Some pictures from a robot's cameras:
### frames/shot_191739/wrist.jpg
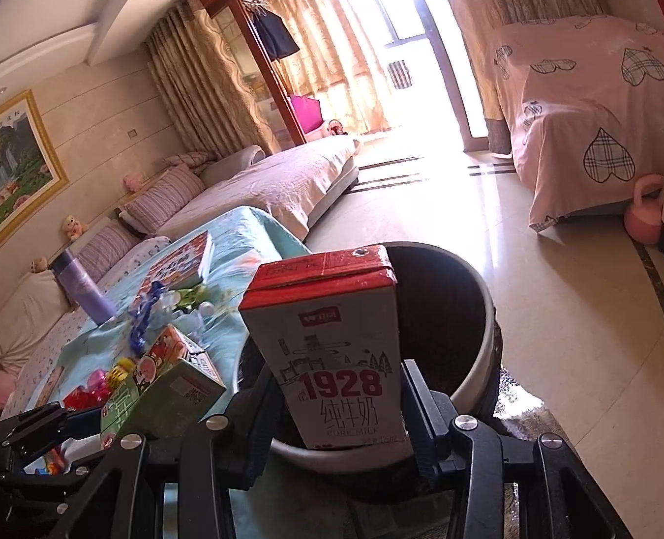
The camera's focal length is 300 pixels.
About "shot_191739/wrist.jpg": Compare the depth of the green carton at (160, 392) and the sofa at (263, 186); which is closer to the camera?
The green carton
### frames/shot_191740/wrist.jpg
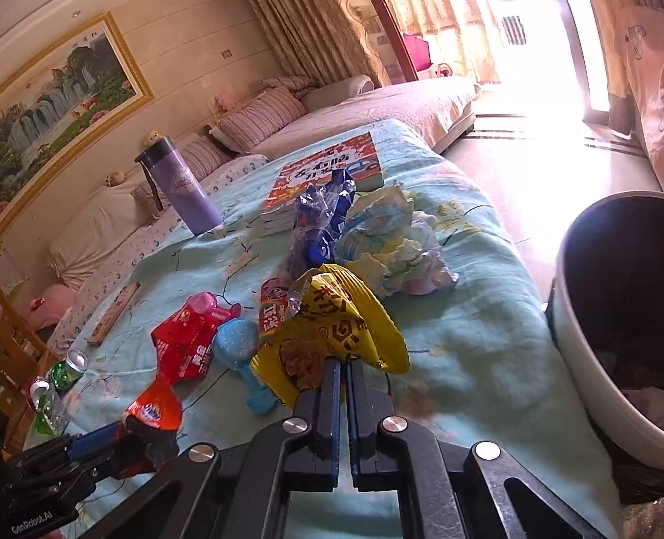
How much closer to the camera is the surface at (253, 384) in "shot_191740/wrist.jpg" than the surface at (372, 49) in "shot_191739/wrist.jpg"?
2.50 meters
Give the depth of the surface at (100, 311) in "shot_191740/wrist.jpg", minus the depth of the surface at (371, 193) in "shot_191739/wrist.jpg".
-1.32 meters
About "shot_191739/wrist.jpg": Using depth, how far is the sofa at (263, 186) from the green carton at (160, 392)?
Roughly 1.41 meters
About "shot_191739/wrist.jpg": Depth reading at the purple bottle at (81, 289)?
Roughly 0.49 meters
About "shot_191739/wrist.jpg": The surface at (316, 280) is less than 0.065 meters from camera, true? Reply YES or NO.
NO
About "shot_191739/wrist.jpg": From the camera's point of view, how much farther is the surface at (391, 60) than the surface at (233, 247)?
Roughly 2.22 meters
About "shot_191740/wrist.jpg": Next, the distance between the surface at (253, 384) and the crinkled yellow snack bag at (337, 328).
Roughly 0.11 meters
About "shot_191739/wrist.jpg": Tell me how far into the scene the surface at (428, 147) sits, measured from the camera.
Roughly 2.27 meters
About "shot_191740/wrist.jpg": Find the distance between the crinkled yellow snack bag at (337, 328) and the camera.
Roughly 0.12 meters
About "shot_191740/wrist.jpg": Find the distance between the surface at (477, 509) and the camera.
Roughly 0.05 meters
